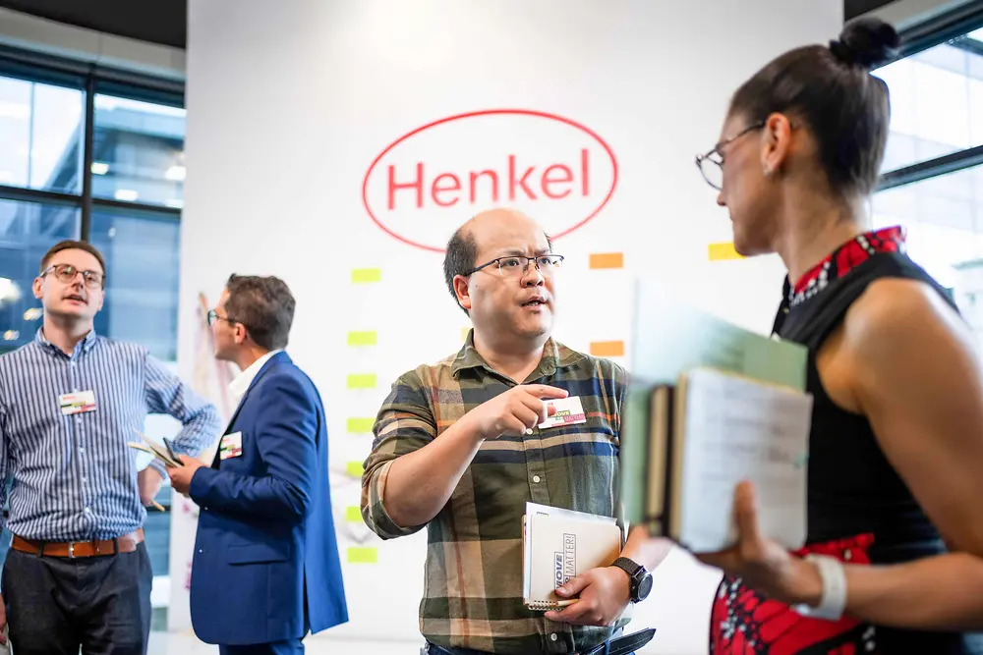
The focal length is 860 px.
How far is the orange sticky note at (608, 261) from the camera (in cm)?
431.6
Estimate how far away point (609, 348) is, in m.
4.266
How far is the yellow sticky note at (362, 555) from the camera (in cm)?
444.9
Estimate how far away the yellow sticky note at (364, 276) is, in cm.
463.3
